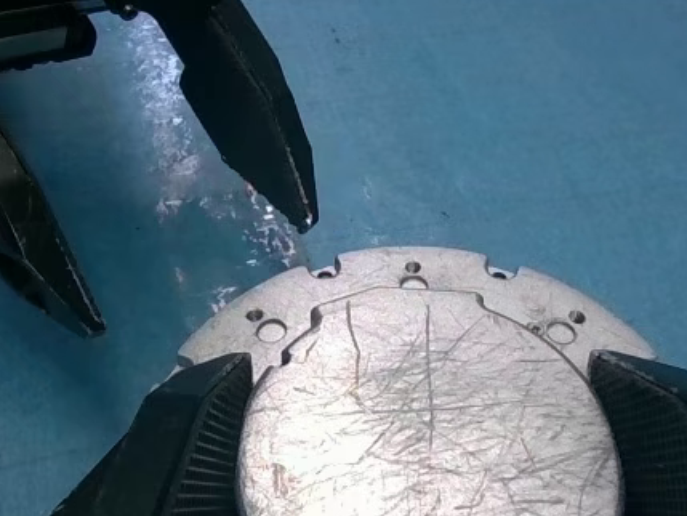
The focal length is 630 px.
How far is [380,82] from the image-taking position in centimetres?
24.1

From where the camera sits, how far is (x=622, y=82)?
0.253m

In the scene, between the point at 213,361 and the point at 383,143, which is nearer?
the point at 213,361

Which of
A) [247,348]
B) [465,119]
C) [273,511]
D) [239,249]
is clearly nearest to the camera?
[273,511]

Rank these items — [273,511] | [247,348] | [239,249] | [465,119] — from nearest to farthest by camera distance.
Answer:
[273,511], [247,348], [239,249], [465,119]

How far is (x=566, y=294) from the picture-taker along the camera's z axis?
0.113 meters

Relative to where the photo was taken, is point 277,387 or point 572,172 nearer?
point 277,387

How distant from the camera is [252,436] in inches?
3.49

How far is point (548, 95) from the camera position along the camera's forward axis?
24.5cm

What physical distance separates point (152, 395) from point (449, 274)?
58mm

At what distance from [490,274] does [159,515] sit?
74 mm

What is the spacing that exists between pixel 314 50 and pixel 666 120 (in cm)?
13.5

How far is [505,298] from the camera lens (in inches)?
4.39

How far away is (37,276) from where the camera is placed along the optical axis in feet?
0.346

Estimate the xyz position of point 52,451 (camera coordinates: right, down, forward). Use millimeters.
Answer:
(-68, 45, 145)

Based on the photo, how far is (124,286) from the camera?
17.4 cm

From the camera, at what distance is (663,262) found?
197 millimetres

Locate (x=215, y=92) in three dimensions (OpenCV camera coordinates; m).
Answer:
(-0.030, -0.039, 0.152)

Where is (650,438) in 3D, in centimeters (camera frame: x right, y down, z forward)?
(3.9, 2.3, 7.9)

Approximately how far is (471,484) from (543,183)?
15.2 cm

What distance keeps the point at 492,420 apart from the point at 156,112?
0.558ft

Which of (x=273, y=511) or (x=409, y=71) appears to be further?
(x=409, y=71)
